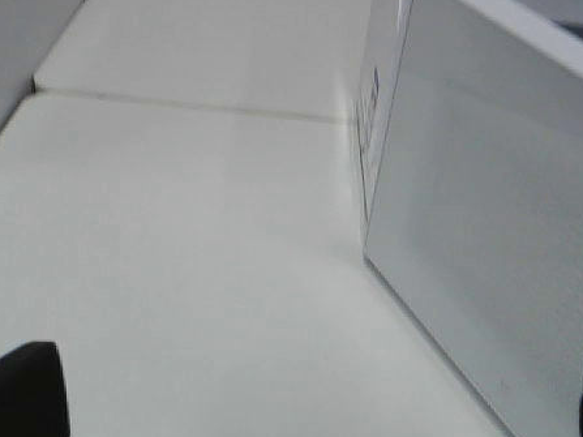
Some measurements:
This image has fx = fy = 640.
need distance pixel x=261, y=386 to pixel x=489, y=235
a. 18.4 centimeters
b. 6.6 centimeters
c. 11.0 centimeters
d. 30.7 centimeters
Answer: a
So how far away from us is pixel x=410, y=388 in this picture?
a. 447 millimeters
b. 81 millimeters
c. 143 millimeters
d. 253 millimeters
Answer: a
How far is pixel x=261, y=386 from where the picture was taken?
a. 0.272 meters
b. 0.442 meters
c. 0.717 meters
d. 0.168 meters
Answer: b
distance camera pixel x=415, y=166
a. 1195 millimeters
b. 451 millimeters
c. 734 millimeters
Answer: b
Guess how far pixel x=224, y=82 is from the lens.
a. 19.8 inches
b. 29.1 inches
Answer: b
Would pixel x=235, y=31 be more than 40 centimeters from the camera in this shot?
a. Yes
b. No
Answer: a
